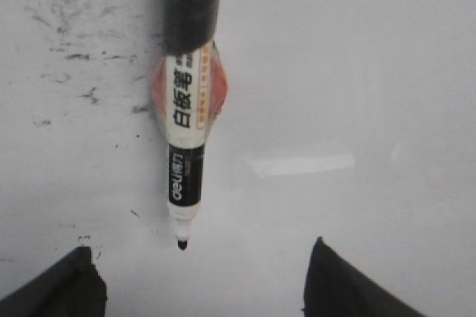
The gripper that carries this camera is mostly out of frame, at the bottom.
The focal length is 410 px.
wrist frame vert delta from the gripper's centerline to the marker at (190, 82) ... 5.5 centimeters up
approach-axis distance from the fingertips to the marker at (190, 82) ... 4.8 centimeters
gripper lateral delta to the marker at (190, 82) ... 0.4 centimeters to the left
